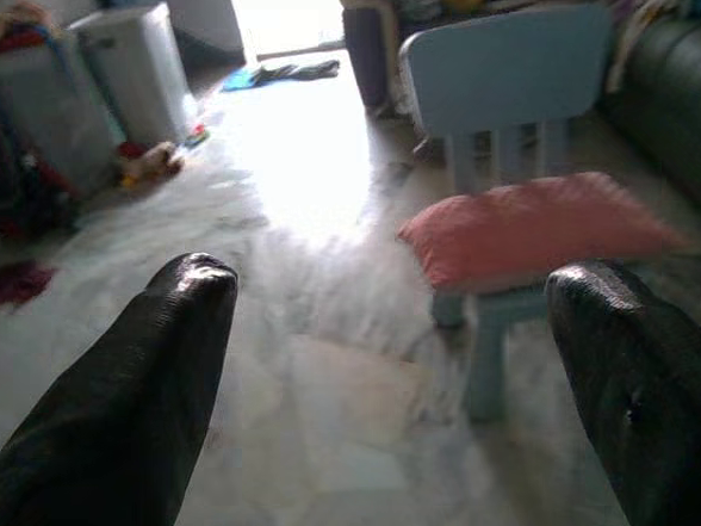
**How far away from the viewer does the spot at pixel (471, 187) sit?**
roughly 92.4 cm

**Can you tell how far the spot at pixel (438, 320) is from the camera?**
roughly 111.4 cm

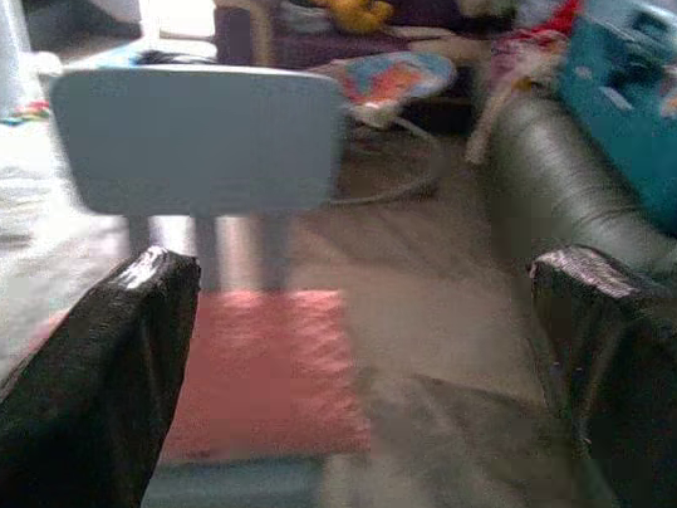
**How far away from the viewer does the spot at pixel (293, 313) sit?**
roughly 66.5 cm

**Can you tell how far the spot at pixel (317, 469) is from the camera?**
roughly 56.3 cm

